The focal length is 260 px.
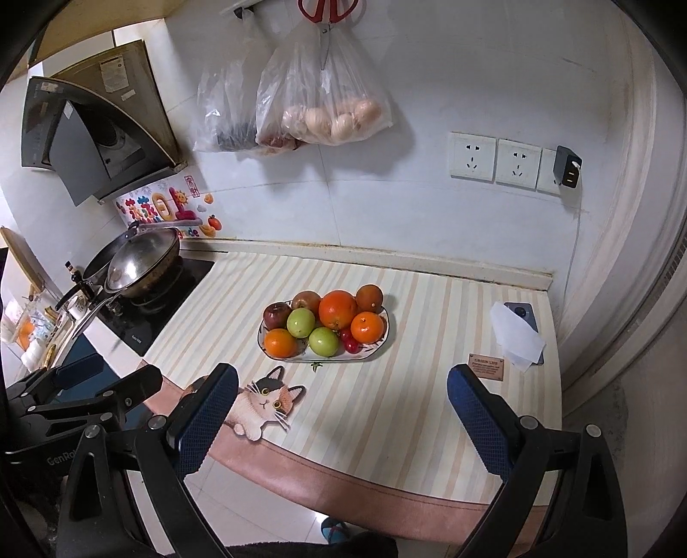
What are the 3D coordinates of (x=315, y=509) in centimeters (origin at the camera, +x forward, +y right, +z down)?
(30.8, -4.1, 34.0)

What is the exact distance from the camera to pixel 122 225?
1.027 m

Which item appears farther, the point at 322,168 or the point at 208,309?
the point at 208,309

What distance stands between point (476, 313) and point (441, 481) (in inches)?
13.70

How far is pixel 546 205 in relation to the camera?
38.7cm

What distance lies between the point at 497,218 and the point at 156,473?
0.590 metres

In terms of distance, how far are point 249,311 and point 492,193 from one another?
609mm

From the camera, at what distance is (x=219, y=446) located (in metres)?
0.397

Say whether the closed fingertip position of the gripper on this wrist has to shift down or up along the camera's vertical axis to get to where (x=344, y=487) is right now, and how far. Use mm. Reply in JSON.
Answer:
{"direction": "down", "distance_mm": 268}

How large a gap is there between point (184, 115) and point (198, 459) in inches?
30.34

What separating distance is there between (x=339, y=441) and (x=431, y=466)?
0.157 metres

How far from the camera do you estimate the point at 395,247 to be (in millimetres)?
622

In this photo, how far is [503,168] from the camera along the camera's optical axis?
380mm

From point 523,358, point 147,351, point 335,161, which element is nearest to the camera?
point 523,358

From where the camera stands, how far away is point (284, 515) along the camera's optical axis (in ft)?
2.701

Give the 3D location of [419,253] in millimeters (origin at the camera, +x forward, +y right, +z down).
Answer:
(609, 184, -89)

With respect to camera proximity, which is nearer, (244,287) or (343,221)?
(343,221)

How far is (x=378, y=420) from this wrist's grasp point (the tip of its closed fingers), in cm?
33.2

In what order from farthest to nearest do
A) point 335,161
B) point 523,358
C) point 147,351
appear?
point 147,351, point 335,161, point 523,358

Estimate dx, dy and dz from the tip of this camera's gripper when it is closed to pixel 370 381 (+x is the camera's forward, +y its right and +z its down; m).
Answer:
(0.328, 0.051, 0.125)

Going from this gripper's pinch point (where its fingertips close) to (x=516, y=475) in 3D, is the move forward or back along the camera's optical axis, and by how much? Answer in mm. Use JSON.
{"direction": "back", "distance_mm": 84}

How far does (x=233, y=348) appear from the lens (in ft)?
1.836

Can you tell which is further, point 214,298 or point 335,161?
point 214,298

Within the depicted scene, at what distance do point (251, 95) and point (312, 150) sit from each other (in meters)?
0.189

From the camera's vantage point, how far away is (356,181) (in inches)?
20.73

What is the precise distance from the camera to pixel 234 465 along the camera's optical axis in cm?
36.9

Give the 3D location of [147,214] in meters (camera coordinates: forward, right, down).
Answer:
(0.893, -0.844, -0.336)
